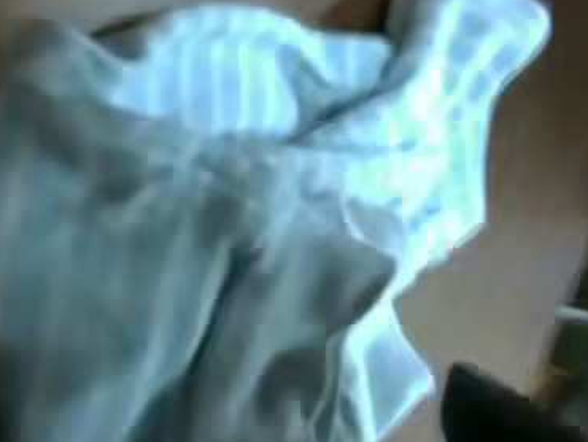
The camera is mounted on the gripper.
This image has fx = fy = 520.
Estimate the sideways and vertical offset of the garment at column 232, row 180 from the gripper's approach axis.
The gripper should go 2 millimeters right and 29 millimeters up.
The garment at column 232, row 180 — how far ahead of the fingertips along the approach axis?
That'd be 28 millimeters.
